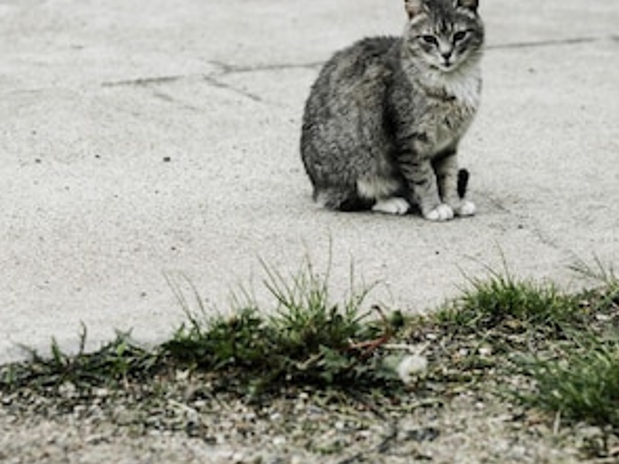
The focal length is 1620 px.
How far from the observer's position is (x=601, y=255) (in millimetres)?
4640

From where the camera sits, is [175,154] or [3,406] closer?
[3,406]

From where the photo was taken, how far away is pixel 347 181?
16.4ft

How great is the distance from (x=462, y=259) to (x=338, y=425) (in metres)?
1.10

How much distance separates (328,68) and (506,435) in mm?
1896

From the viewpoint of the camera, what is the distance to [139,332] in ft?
13.1

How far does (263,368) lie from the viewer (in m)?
3.77

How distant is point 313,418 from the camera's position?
3.66 m

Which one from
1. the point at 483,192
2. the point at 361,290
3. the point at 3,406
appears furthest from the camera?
the point at 483,192

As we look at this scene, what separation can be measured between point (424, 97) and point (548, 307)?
1063 millimetres

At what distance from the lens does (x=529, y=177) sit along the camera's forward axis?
539cm

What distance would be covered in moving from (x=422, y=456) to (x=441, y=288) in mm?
947

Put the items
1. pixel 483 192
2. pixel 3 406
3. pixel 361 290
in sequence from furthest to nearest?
pixel 483 192, pixel 361 290, pixel 3 406

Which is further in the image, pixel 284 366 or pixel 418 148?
pixel 418 148

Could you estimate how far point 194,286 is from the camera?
4.30 meters

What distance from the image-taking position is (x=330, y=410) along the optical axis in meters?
3.70

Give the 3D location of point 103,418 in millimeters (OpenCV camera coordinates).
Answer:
(-460, 417, 3616)

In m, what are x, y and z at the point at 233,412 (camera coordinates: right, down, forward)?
(-0.17, 0.41, 3.67)

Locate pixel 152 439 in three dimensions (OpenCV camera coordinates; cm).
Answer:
(-34, 45, 353)

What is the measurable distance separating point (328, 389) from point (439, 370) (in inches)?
12.0

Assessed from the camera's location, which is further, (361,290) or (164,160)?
(164,160)

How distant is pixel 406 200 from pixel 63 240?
1139mm

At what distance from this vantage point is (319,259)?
180 inches
